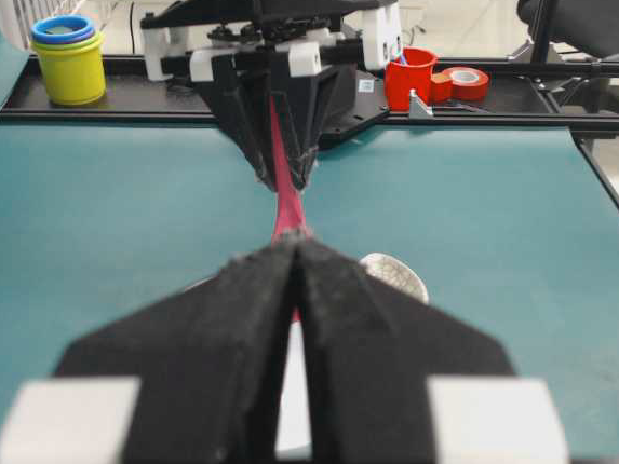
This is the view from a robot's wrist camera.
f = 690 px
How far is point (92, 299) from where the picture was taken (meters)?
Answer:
0.556m
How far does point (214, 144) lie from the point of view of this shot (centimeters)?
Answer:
76.5cm
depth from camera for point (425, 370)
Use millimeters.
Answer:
64mm
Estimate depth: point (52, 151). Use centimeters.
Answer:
74.1cm
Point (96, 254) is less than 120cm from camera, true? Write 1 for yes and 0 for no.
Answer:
1
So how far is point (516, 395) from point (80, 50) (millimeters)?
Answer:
824mm
